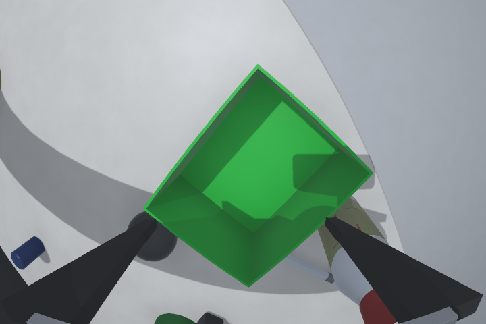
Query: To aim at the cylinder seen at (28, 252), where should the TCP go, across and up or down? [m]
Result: left 0.325 meters, down 0.123 meters
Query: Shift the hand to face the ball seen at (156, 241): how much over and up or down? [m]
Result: left 0.080 meters, down 0.054 meters
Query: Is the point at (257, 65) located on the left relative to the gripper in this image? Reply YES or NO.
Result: NO
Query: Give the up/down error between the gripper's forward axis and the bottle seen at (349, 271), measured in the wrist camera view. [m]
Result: down 0.040 meters
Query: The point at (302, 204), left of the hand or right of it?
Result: right
